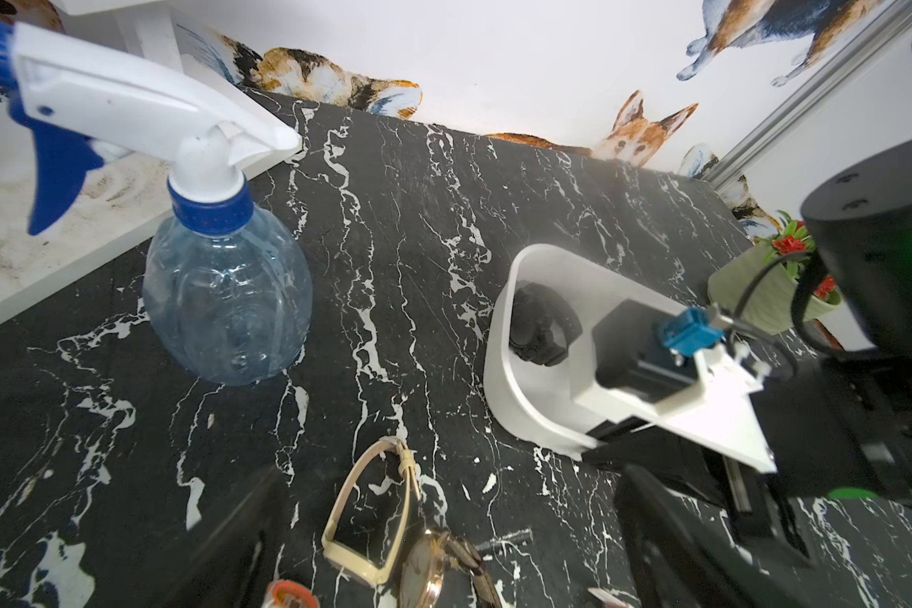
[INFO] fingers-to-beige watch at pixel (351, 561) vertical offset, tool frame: 0.11m down.
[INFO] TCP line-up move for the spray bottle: 0.11m to the left / 0.09m up.
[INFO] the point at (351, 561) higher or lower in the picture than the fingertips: Lower.
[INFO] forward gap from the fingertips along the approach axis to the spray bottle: 0.06m.
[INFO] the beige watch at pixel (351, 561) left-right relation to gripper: Left.
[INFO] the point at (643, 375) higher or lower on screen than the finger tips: Higher.
